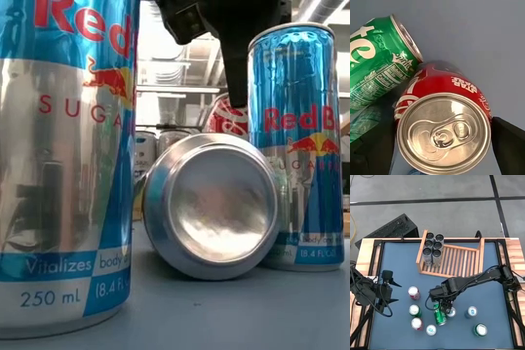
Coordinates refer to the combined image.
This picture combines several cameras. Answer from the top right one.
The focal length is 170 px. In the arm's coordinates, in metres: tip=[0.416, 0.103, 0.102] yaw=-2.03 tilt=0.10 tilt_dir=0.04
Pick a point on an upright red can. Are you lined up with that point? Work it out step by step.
Upright red can: at (443, 129)
Spot straight below the gripper: (442, 125)
Offset right in the image ≈ -0.001 m
Offset up in the image ≈ 0.004 m
Image right, in the arm's axes = (cos(yaw), sin(yaw)) = (cos(-2.03), sin(-2.03)) = (-0.443, -0.896)
Image up, in the arm's axes = (-sin(yaw), cos(yaw)) = (0.896, -0.443)
Move = offset right × image right + offset up × image up = -0.001 × (-0.443, -0.896) + 0.004 × (0.896, -0.443) = (0.004, -0.001) m
Target = tip + move = (0.416, 0.103) + (0.004, -0.001) = (0.420, 0.102) m
Length of the move = √(0.004² + (-0.001)²) = 0.004 m
Lined up (within 0.02 m)? 0.004 < 0.02, so yes
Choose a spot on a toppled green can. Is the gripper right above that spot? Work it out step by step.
Toppled green can: at (353, 69)
Spot straight below the gripper: (442, 125)
Offset right in the image ≈ -0.067 m
Offset up in the image ≈ 0.032 m
Image right, in the arm's axes = (cos(yaw), sin(yaw)) = (cos(-2.03), sin(-2.03)) = (-0.443, -0.896)
Image up, in the arm's axes = (-sin(yaw), cos(yaw)) = (0.896, -0.443)
Move = offset right × image right + offset up × image up = -0.067 × (-0.443, -0.896) + 0.032 × (0.896, -0.443) = (0.058, 0.046) m
Target = tip + move = (0.416, 0.103) + (0.058, 0.046) = (0.474, 0.149) m
Length of the move = √(0.058² + 0.046²) = 0.074 m
Lined up (within 0.02 m)? 0.074 ≥ 0.02, so no
